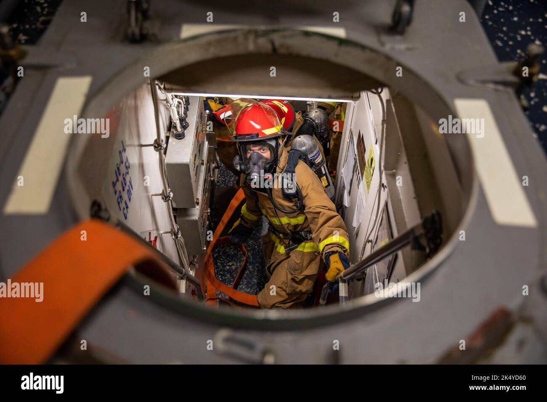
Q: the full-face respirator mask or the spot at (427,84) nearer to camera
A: the spot at (427,84)
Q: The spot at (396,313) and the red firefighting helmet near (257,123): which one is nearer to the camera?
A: the spot at (396,313)
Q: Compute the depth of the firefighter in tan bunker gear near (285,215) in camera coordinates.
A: ~11.6 feet
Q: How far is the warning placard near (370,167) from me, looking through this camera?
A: ~10.4 feet
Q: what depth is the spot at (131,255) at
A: ~6.2 feet
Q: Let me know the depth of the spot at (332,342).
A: ~6.2 feet
